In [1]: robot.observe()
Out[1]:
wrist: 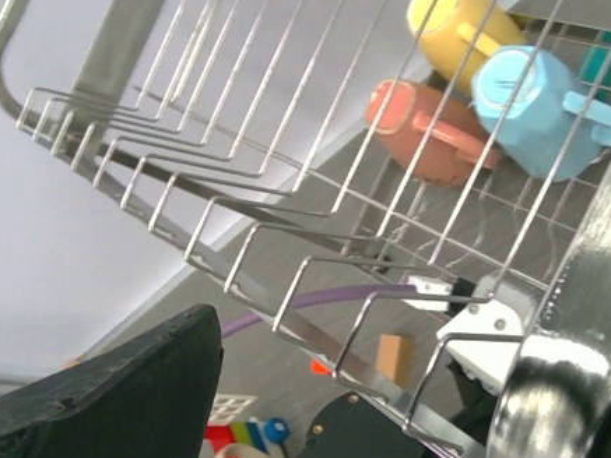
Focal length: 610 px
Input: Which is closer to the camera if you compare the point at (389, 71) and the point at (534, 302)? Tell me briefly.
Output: Should be the point at (534, 302).
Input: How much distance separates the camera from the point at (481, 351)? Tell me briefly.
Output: 29.1 centimetres from the camera.
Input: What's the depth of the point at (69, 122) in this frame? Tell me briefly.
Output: Depth: 39.9 centimetres.
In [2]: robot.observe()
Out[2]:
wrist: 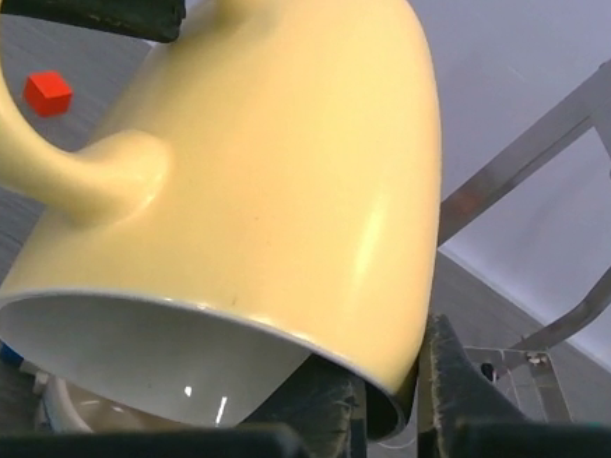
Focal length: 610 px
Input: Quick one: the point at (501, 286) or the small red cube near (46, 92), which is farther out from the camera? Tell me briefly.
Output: The point at (501, 286) lies farther out.
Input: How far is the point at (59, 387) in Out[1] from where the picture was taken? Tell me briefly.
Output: The point at (59, 387) in Out[1] sits about 10.0 centimetres away.
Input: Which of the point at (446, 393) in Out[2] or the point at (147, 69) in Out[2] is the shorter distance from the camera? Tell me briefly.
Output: Pretty sure it's the point at (446, 393) in Out[2].
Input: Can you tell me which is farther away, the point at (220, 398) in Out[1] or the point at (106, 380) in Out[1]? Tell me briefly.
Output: The farther one is the point at (220, 398) in Out[1].
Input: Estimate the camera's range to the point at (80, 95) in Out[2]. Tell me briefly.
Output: It's 58.6 centimetres away.
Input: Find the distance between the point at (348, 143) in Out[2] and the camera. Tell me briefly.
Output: Close to 10.5 centimetres.
